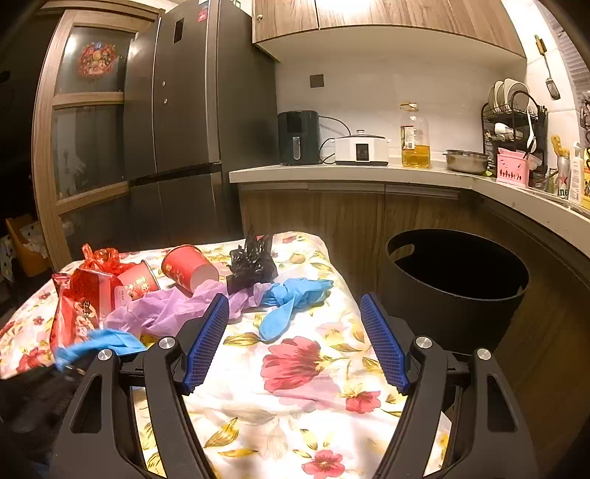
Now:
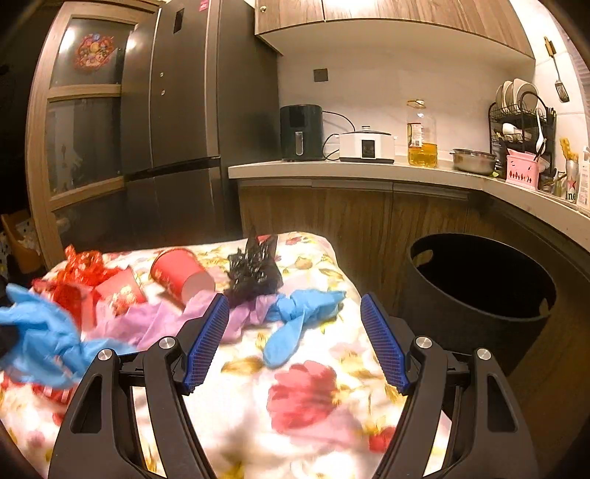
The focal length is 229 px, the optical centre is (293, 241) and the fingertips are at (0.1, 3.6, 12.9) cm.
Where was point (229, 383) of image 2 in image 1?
[229, 353]
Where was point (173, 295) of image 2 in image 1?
[182, 285]
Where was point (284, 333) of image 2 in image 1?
[277, 314]
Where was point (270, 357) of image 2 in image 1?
[265, 334]
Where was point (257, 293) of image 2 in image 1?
[254, 281]
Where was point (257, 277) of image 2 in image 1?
[255, 267]
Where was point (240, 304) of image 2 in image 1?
[239, 290]
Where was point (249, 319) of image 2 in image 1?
[248, 302]
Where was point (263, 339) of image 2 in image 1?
[259, 319]
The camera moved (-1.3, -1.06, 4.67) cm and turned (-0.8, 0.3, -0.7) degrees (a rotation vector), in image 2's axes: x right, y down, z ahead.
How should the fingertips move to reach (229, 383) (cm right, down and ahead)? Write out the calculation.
Same point in image 1: (229, 353)
Lens distortion: too large to triangulate
Depth ≈ 16.8 cm
Right of the camera ≈ -5.7 cm
Down from the camera ≈ 12.6 cm
Offset = (right, down, depth) - fingertips = (-5.7, 12.6, 16.8) - (0.1, 3.6, 12.9) = (-5.8, 9.0, 3.9) cm
Between the fingers? no
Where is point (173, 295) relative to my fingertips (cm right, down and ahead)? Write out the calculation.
Same point in image 1: (182, 285)
Lens distortion: too large to triangulate
Depth ≈ 25.6 cm
Right of the camera ≈ -15.3 cm
Down from the camera ≈ 6.9 cm
Offset = (right, down, depth) - fingertips = (-15.3, 6.9, 25.6) - (0.1, 3.6, 12.9) = (-15.4, 3.3, 12.7) cm
Between the fingers? no
